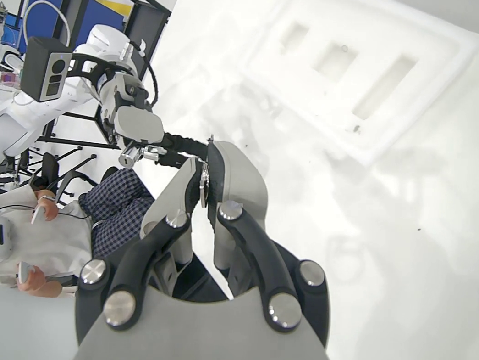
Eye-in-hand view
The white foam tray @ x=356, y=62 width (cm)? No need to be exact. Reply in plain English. Measured across, the white foam tray @ x=356, y=62 comes to 21 cm.
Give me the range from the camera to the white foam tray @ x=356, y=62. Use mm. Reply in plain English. The camera is separated from the white foam tray @ x=356, y=62 by 327 mm.
